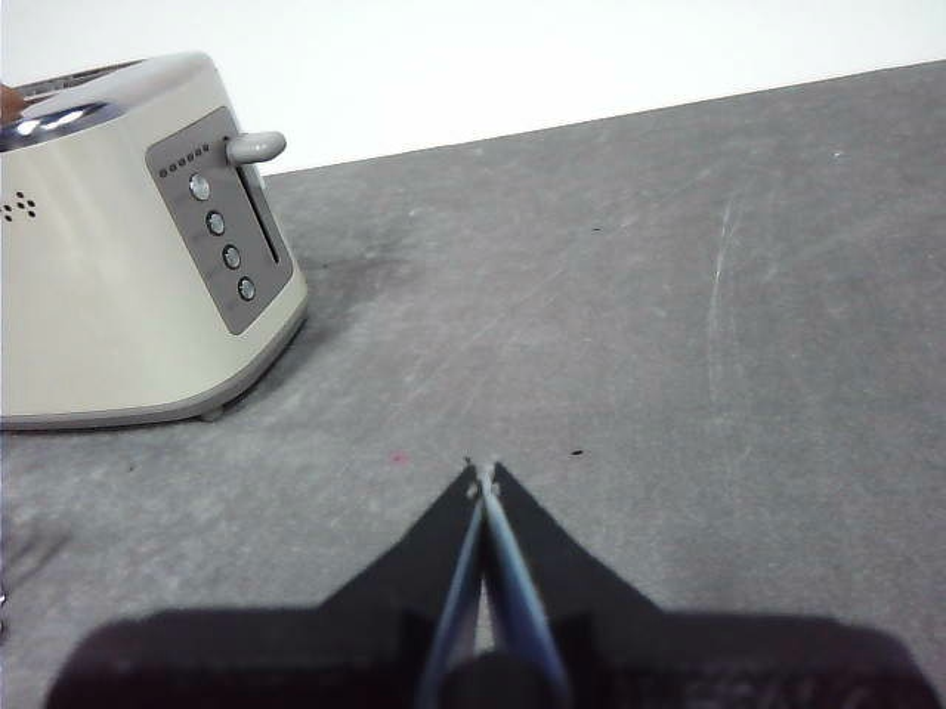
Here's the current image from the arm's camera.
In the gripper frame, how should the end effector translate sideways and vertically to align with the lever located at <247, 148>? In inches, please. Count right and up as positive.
-5.2, 1.7
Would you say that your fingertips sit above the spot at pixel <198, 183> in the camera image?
no
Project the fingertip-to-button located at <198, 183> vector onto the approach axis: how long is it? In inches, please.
10.2
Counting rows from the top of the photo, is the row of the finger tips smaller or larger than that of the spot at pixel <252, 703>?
smaller
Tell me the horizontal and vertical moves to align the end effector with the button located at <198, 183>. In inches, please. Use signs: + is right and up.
-6.0, 1.1
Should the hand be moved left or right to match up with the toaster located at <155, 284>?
left
